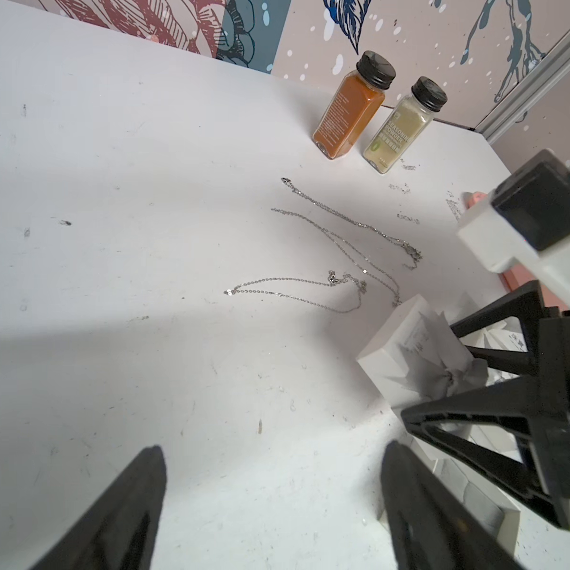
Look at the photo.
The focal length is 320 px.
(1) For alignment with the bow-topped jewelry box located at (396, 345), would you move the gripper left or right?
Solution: Looks like right.
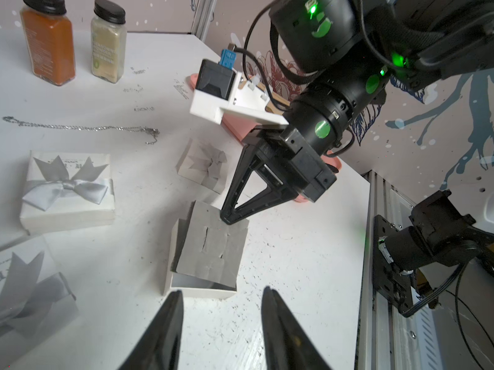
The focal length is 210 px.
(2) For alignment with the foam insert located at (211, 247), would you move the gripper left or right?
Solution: Looks like left.
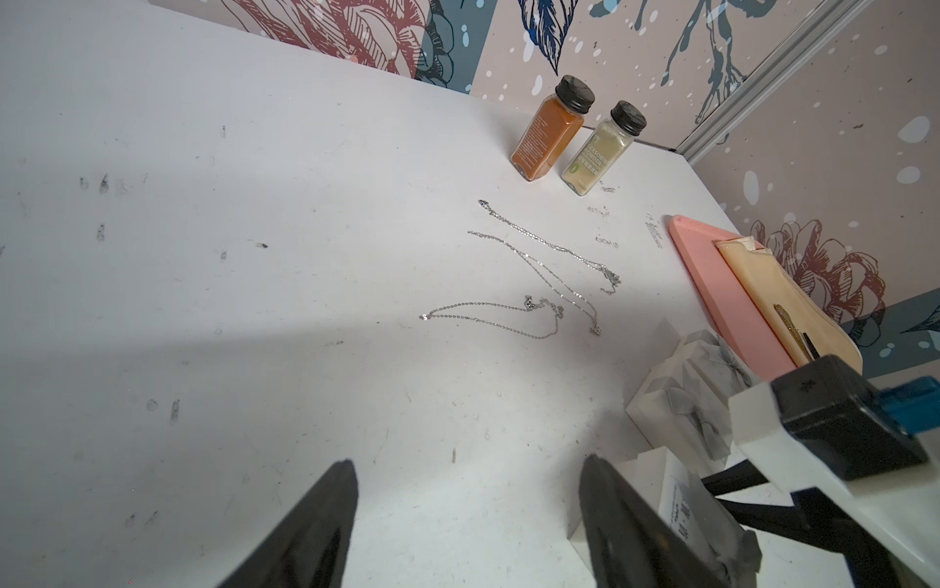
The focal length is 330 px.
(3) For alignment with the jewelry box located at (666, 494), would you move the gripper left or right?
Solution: Looks like right.
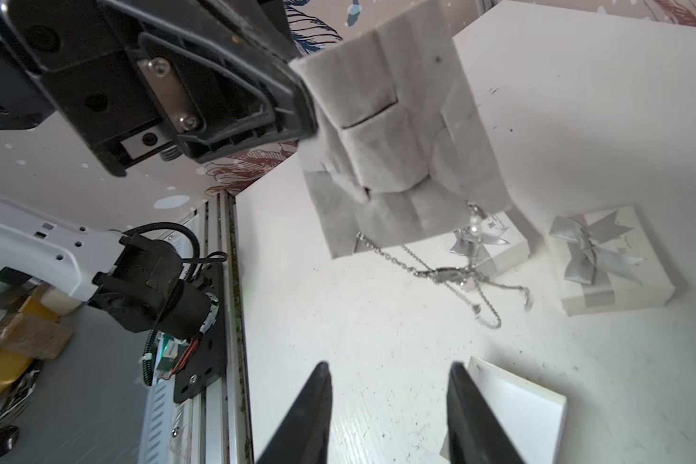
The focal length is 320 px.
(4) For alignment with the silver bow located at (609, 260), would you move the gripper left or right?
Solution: Looks like right.
